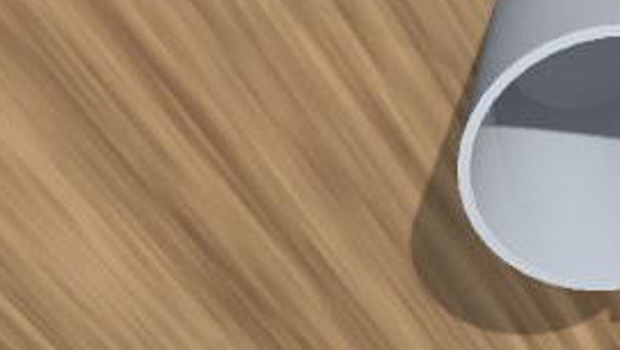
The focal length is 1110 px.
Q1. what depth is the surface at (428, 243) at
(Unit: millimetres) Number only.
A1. 374

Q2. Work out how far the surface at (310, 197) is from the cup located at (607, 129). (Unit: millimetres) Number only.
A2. 101

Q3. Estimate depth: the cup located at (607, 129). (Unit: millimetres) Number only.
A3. 327

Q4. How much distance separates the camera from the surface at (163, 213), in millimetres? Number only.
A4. 377

